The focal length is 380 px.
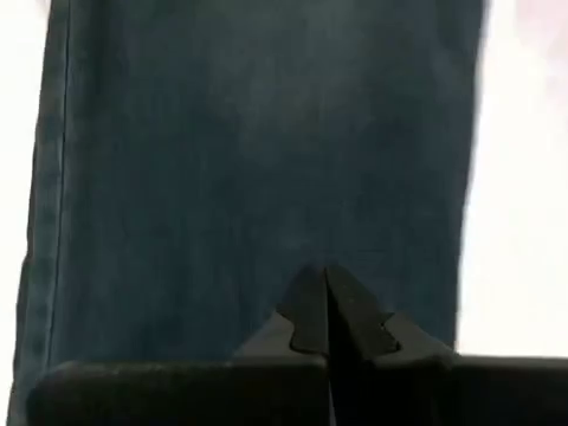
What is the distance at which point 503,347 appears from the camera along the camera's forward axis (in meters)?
0.202

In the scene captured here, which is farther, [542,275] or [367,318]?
[542,275]

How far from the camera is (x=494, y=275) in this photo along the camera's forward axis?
210mm

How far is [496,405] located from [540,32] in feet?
0.914

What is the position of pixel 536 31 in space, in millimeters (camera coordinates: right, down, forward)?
(158, -113, 238)

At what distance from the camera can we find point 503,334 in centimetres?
20.3

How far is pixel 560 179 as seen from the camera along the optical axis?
0.712 ft

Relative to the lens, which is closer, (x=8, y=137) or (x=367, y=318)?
(x=367, y=318)

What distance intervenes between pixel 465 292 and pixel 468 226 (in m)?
0.037

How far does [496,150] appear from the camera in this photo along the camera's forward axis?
22.5 centimetres

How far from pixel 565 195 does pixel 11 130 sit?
13.45 inches

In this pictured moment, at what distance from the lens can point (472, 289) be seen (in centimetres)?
21.0

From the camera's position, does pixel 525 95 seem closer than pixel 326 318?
No

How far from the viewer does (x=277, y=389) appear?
35 millimetres

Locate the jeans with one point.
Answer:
[257, 154]

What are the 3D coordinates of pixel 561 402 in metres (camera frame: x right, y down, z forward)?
(0.026, 0.017, 0.035)

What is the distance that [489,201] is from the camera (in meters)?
0.219

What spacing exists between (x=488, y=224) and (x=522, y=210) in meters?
0.021
